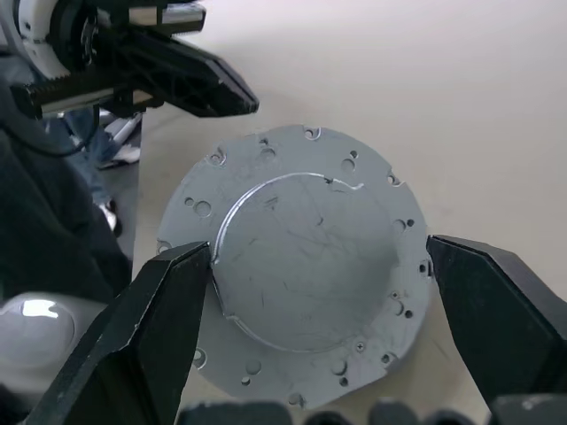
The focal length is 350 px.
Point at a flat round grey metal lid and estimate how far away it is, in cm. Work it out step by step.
Position in the image: (301, 274)
Edges: (261, 132), (337, 399)
Apparent size = sqrt((337 - 261)^2 + (399 - 132)^2) = 278 px
Actual size ≈ 8.5 cm
Depth = focal length * actual size / apparent size = 350 * 8.5 / 278 = 10.7 cm
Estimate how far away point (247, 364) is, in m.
0.099
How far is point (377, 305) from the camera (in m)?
0.107
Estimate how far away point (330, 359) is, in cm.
10.4
